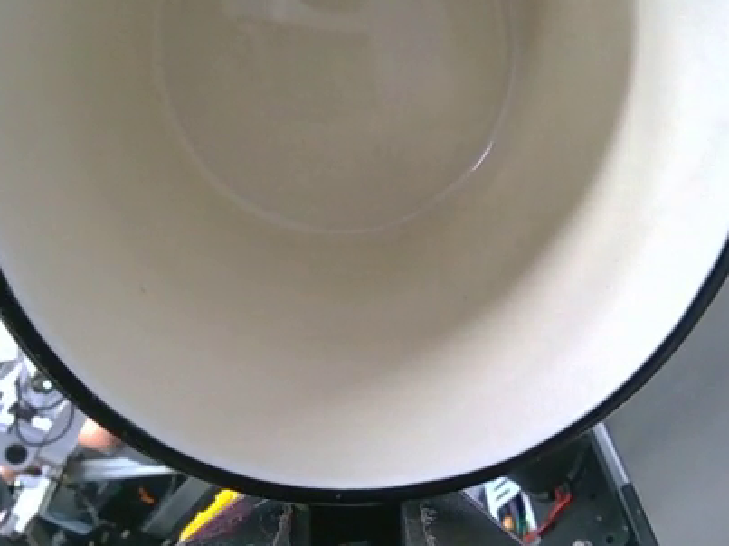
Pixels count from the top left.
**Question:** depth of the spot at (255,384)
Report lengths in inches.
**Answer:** 4.2 inches.

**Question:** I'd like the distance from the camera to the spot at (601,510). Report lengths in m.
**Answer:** 0.490 metres.

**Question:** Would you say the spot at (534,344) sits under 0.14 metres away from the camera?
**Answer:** Yes.

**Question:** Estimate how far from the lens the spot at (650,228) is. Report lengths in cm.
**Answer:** 10.0 centimetres.

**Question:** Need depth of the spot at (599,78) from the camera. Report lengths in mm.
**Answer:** 109 millimetres.

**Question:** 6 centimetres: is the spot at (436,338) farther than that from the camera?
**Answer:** Yes.

